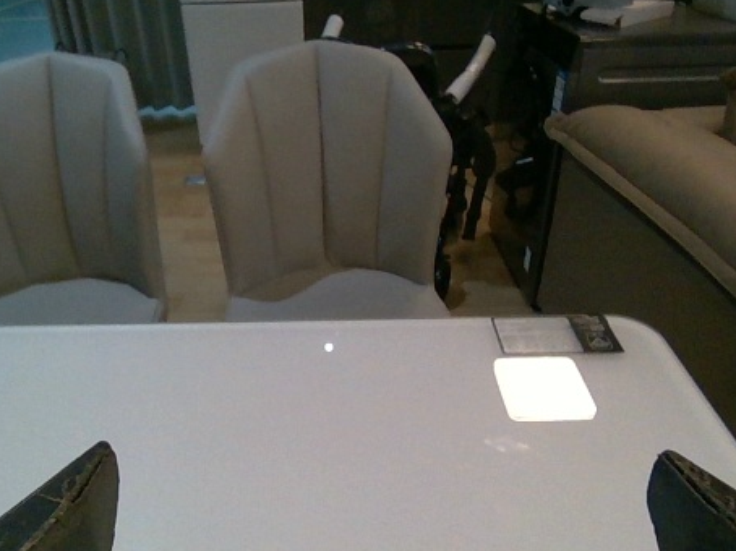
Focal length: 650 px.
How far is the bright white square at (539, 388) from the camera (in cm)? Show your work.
Actual size ~ 9.3 cm
Edge pixels: (500, 388), (587, 388)
Size in pixels = 587 - 500 = 87 px
Distance = focal length * actual size / size in pixels = 650 * 9.3 / 87 = 69.5 cm
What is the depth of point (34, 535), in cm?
7.7
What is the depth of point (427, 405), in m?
0.665
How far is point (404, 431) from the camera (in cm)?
63.5
